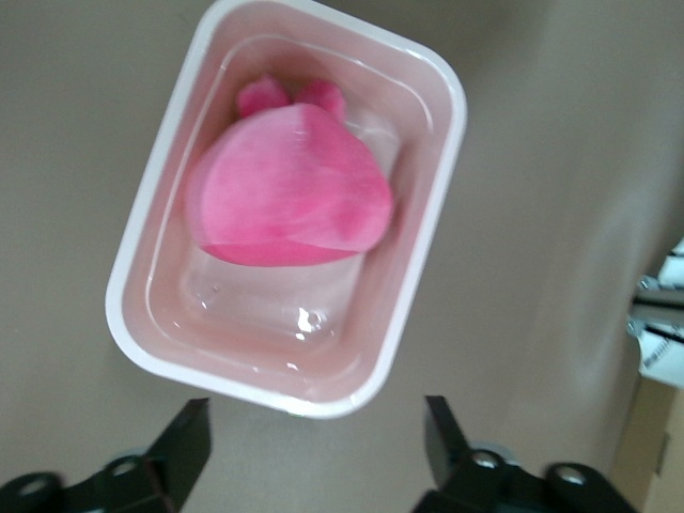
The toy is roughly 7 inches across.
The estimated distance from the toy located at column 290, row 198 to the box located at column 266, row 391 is 6 inches.
